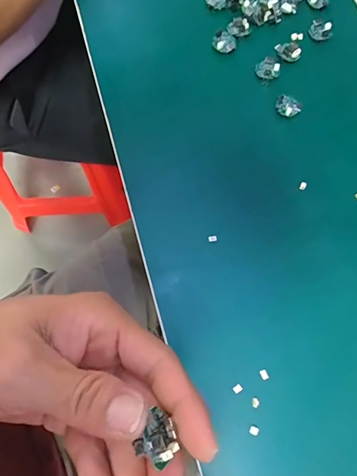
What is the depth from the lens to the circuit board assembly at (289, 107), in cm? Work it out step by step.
Opposite edges: (275, 106), (301, 106)
True span parallel to the image plane ≈ 2.6 cm
Span in pixels = 301 − 275 = 26 px
Focal length ≈ 370 px
Depth = focal length × true span / span in pixels = 370 × 2.6 / 26 = 37.0 cm
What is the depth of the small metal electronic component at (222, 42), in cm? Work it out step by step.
Opposite edges: (212, 43), (236, 43)
True span parallel to the image plane ≈ 2.6 cm
Span in pixels = 236 − 212 = 24 px
Depth = focal length × true span / span in pixels = 370 × 2.6 / 24 = 40.1 cm
